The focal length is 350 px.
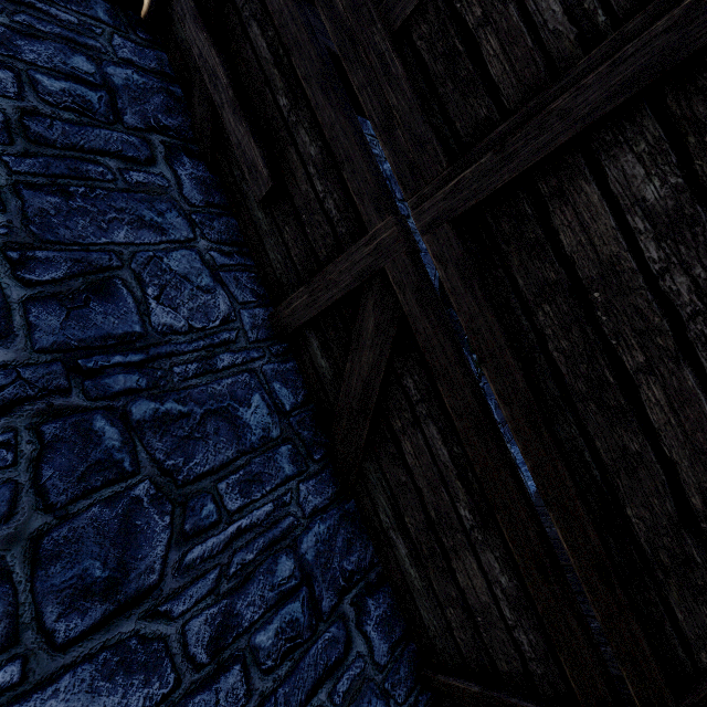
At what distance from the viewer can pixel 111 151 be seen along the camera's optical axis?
2.40 metres

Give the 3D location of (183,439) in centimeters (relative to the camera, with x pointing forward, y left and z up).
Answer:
(209, 100, -51)

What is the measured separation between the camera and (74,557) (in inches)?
63.3

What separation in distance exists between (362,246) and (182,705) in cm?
250

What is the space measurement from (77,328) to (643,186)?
2.70 m

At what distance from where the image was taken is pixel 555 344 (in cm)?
164

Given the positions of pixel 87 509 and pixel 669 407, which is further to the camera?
pixel 87 509

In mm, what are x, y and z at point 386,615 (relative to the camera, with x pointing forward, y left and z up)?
(2607, -240, -1935)

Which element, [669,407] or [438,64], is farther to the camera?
[438,64]

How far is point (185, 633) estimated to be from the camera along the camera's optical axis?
1.78 m

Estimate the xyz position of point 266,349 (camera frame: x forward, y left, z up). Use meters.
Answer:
(2.71, 0.66, 0.03)

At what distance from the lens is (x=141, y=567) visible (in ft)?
5.77

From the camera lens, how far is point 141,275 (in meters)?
2.26

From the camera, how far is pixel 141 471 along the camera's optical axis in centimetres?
190

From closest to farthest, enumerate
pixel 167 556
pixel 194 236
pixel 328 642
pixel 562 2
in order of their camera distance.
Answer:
1. pixel 562 2
2. pixel 167 556
3. pixel 328 642
4. pixel 194 236

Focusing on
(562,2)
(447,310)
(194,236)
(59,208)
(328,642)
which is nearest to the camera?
(562,2)

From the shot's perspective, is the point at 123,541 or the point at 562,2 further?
the point at 123,541

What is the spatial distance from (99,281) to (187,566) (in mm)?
1683

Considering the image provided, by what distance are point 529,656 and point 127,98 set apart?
4616 mm

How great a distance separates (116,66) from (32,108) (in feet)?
2.83

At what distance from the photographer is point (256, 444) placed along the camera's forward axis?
2.39 metres

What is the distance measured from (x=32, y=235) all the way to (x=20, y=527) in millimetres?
1483

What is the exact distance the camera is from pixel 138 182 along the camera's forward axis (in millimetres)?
2463
